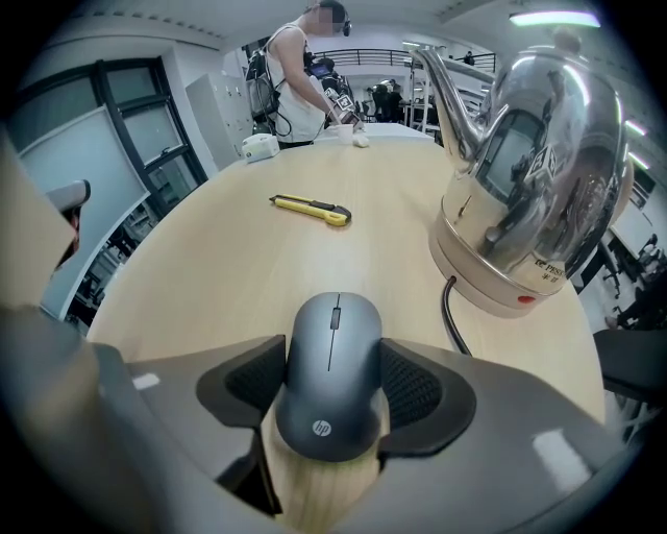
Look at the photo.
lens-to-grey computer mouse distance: 8 centimeters
